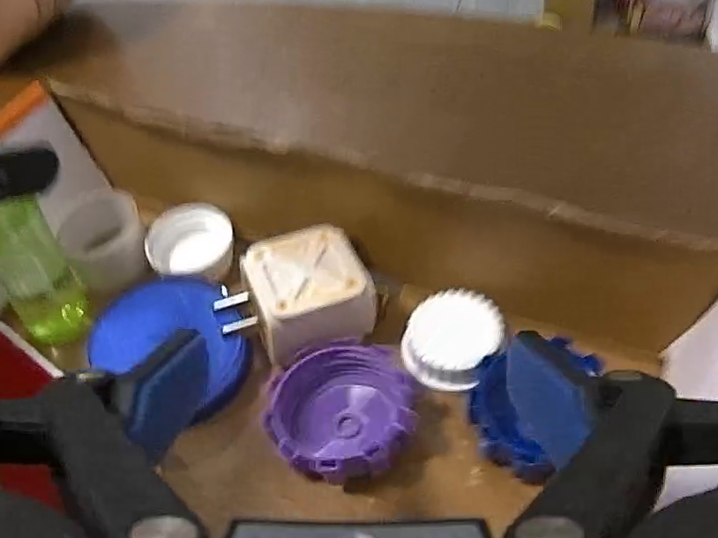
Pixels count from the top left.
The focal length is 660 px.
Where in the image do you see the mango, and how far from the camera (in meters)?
The camera can't see the mango from here.
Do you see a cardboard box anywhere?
yep
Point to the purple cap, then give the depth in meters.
(343, 419), 0.21 m
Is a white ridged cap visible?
yep
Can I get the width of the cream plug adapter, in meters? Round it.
About 0.04 m across.
